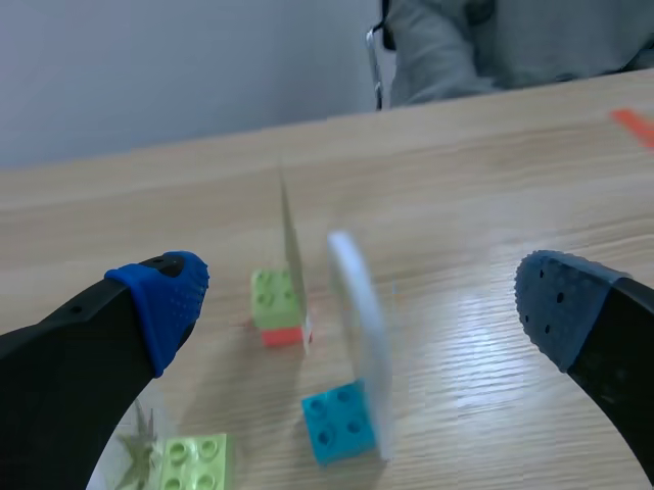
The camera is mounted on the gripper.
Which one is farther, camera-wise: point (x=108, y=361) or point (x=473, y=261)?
point (x=473, y=261)

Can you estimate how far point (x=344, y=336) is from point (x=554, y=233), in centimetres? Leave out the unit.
17.9

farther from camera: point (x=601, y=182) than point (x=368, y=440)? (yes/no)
Yes.

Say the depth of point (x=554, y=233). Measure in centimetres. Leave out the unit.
30.3

